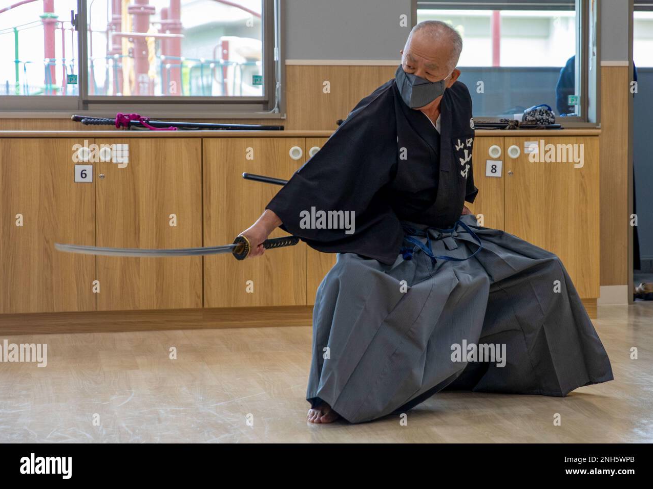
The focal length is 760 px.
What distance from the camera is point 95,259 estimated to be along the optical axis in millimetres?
3599

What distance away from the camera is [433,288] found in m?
2.13

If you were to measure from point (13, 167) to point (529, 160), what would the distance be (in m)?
2.52

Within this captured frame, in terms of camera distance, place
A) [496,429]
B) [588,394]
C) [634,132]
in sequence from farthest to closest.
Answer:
[634,132], [588,394], [496,429]

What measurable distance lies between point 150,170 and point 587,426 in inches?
93.4

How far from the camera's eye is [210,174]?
12.1 ft

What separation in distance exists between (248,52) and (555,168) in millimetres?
1793

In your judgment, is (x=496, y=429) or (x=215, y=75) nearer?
(x=496, y=429)

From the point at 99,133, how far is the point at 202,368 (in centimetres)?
135

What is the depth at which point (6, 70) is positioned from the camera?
4076mm

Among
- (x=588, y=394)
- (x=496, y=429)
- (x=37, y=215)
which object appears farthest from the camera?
(x=37, y=215)

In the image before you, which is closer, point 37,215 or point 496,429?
point 496,429

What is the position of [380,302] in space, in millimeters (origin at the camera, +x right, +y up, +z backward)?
(147, -159, -2078)

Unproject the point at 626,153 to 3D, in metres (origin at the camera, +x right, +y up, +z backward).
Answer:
(1.74, 0.53, -4.43)

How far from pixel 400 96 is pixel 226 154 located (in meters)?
1.57

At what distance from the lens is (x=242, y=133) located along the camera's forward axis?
3713 millimetres

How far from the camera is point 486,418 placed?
2.15 meters

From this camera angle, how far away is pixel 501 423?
208 centimetres

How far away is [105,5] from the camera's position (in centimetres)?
412

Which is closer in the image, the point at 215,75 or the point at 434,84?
the point at 434,84

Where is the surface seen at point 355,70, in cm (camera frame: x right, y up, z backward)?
(16, 97, -424)

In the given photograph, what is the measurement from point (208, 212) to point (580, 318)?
1971 millimetres

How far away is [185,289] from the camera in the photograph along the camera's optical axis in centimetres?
368
